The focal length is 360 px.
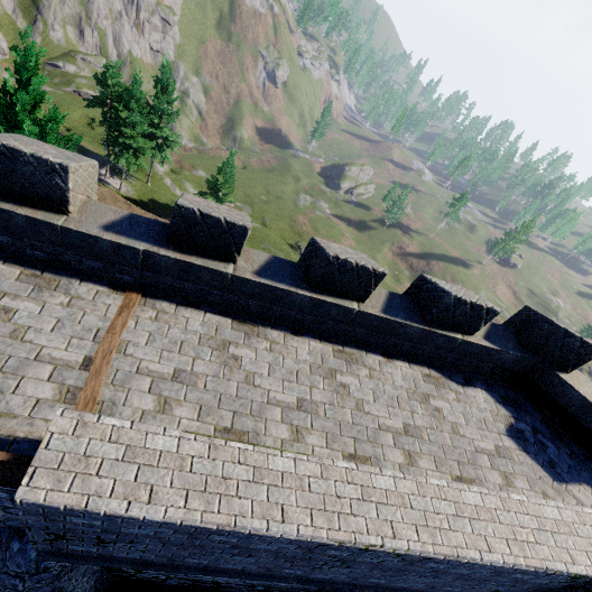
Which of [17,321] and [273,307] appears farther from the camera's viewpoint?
[273,307]

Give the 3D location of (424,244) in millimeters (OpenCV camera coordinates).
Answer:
(28349, -11394, 81704)

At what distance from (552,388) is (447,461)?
12.9ft

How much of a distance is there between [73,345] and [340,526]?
4.71m

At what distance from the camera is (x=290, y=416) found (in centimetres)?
635

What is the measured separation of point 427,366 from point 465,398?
42.5 inches

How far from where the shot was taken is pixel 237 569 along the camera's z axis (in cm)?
555

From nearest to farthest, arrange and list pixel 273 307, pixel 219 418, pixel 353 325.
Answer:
pixel 219 418 < pixel 273 307 < pixel 353 325

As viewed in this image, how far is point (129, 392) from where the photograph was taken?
544 cm

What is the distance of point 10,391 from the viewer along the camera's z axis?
478 centimetres

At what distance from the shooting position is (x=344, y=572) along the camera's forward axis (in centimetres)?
557

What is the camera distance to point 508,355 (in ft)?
28.9

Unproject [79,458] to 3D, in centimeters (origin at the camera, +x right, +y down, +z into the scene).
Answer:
(-235, 175, 375)

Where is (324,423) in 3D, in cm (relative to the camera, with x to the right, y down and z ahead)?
(50, 230, 654)

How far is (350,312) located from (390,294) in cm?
138

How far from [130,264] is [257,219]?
55820 millimetres

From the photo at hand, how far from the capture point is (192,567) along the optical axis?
5.52 m

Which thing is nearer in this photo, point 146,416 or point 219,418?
point 146,416

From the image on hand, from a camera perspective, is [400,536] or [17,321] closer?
[400,536]

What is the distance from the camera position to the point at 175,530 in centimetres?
400

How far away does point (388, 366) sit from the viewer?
827 centimetres

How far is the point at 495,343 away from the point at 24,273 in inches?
392

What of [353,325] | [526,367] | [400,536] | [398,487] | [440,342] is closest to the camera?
[400,536]
